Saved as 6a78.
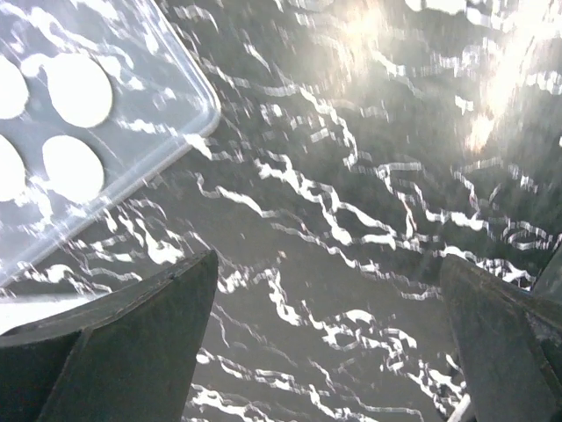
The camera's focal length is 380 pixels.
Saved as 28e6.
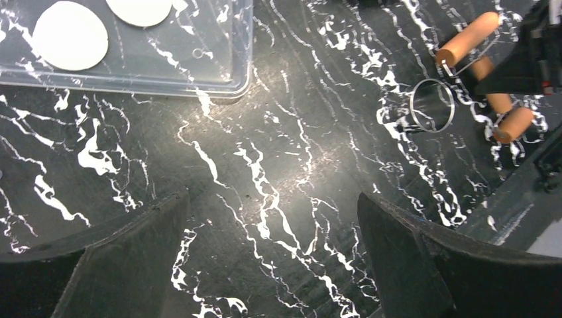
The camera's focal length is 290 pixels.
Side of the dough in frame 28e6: left.
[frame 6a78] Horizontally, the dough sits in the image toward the left.
